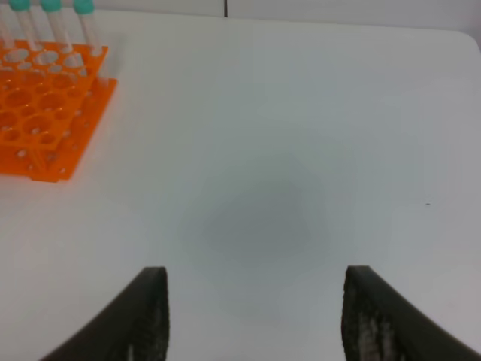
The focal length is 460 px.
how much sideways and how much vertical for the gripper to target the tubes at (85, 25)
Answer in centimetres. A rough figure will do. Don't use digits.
left: fifteen centimetres, up: four centimetres

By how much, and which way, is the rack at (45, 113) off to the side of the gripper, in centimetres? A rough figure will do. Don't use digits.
left: eighteen centimetres

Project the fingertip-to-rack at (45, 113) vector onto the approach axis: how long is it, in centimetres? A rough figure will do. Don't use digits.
thirty-four centimetres

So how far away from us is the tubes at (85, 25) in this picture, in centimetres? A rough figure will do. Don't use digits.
forty-eight centimetres

